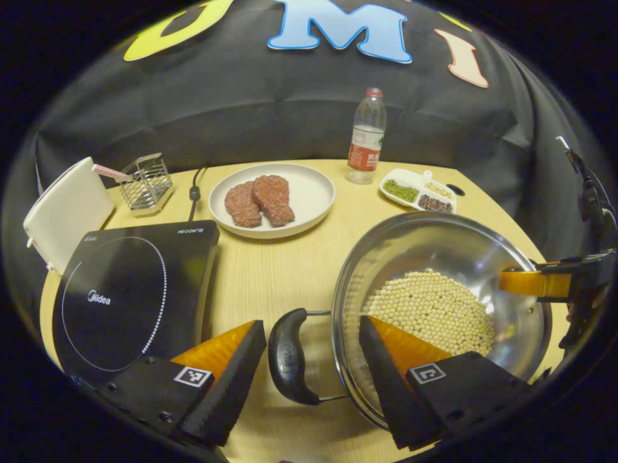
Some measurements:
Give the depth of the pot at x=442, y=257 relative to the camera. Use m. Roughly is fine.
Roughly 0.22 metres

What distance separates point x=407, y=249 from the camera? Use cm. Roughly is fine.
Roughly 22 centimetres

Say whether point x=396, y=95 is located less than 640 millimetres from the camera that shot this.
Yes

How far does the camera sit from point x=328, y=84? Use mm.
Roughly 345 millimetres

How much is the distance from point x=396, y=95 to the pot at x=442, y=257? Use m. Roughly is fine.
Roughly 0.43 metres

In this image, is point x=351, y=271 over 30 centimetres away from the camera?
No

